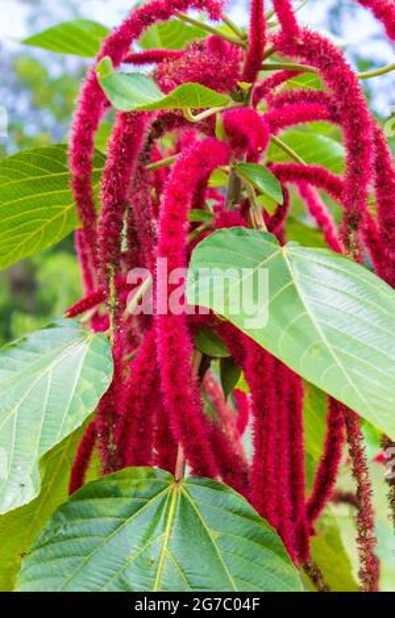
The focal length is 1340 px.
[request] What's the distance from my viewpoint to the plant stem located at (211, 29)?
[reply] Depth: 911 mm.
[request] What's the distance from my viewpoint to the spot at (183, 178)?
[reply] Depth: 798 mm.
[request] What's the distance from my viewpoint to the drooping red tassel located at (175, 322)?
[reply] Depth: 777 mm.
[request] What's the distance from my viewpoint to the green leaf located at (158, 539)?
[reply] Depth: 790 mm.
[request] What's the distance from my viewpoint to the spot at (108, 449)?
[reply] Depth: 830 mm.
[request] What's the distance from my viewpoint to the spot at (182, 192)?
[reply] Depth: 790 mm.
